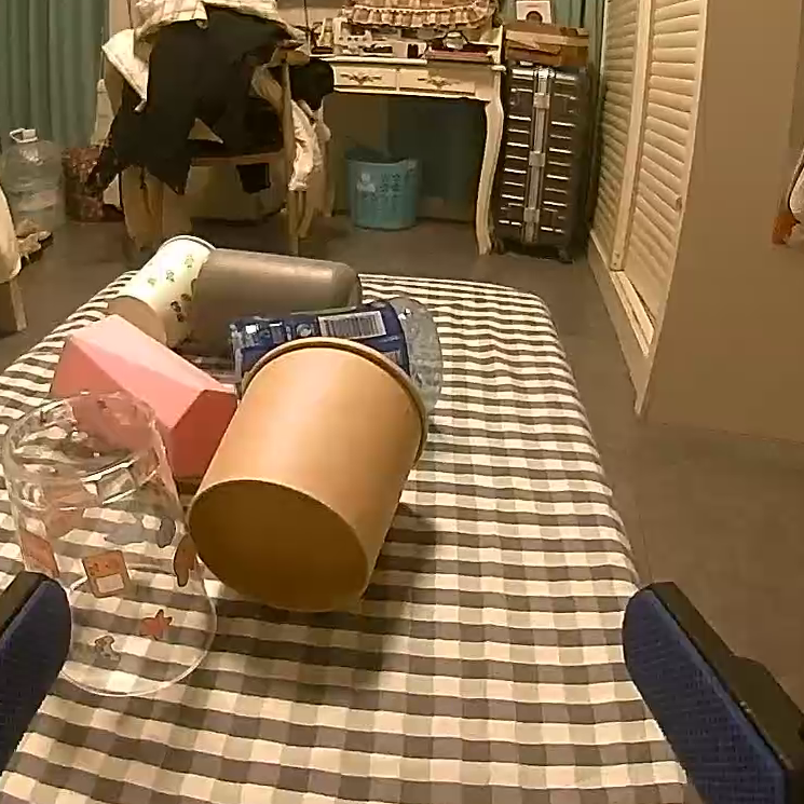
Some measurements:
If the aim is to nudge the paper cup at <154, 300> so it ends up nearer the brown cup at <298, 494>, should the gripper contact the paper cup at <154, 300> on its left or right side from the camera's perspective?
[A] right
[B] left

[B]

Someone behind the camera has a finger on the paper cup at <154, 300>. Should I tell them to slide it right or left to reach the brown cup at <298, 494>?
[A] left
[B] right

[B]

